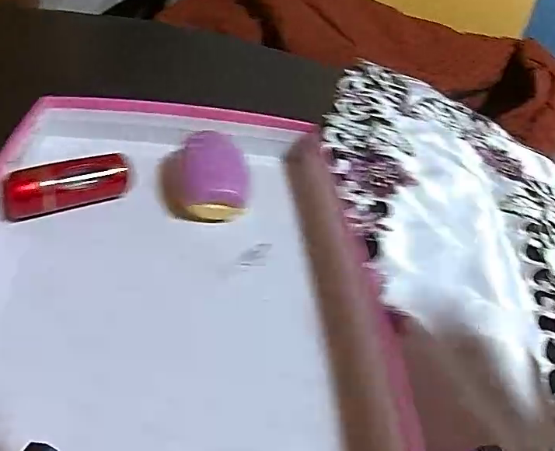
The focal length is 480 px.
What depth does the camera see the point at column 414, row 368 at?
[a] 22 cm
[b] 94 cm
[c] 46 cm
[a] 22 cm

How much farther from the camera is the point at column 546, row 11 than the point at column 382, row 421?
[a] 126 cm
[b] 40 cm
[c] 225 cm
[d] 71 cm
[d] 71 cm

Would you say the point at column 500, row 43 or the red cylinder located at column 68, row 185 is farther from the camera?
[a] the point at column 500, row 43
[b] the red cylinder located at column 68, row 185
[a] the point at column 500, row 43

